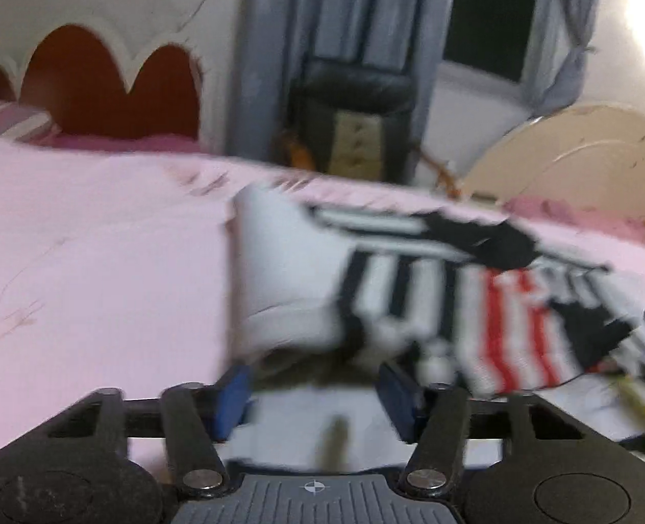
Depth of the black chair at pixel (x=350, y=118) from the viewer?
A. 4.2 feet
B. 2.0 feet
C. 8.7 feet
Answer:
A
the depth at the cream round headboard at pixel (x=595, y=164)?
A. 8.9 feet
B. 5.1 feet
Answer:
B
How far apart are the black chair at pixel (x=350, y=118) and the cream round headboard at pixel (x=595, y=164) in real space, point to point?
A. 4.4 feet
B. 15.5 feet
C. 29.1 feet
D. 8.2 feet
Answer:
A
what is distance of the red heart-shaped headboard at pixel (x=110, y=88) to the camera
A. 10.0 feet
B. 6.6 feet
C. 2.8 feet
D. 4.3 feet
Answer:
D
